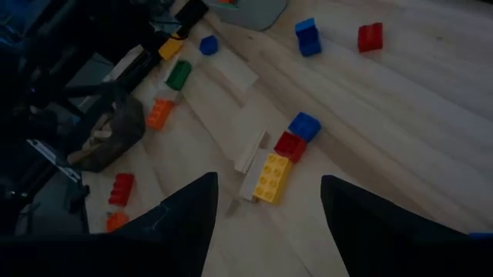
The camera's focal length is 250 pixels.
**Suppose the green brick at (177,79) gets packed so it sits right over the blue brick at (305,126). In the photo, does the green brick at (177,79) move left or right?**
right

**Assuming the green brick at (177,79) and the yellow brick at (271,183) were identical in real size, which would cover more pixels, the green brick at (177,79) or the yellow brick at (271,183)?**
the yellow brick

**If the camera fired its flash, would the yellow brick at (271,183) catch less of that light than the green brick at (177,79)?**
no

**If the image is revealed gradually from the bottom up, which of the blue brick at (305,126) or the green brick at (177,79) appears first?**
the blue brick

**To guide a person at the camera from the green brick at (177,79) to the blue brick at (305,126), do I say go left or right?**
right

